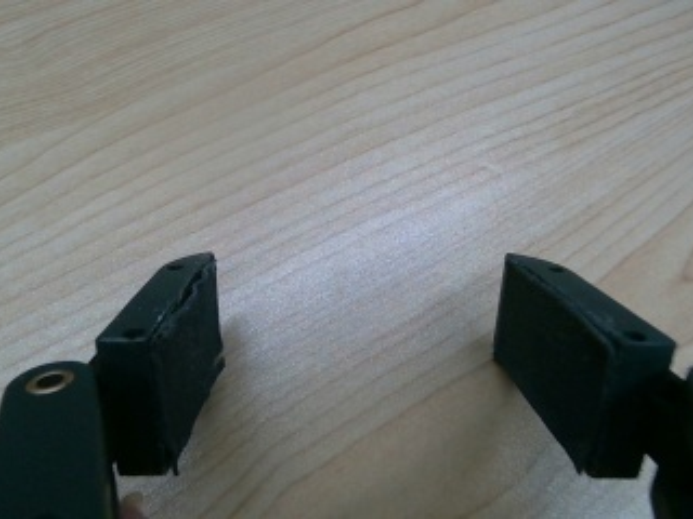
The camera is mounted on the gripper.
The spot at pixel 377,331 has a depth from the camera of 0.109 m.
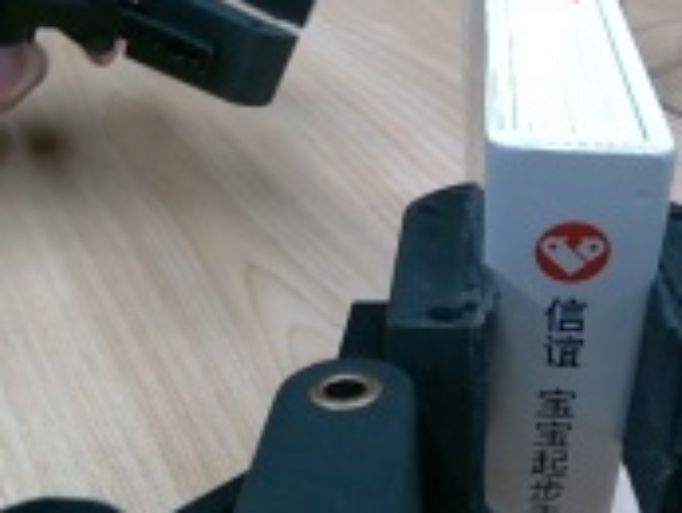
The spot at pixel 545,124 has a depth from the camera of 0.076 m.
